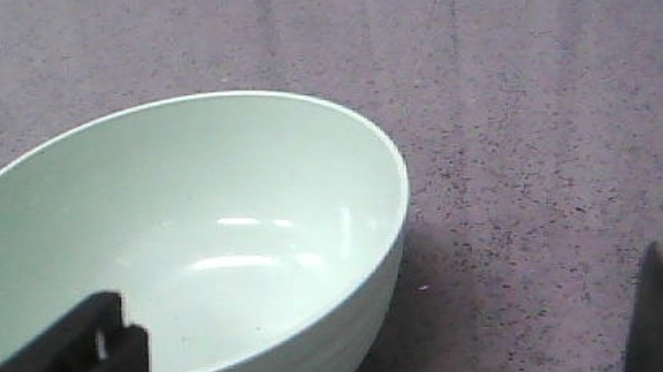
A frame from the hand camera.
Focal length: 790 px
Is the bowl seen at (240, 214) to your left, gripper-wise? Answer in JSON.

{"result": true}

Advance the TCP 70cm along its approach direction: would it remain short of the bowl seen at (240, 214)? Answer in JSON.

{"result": false}

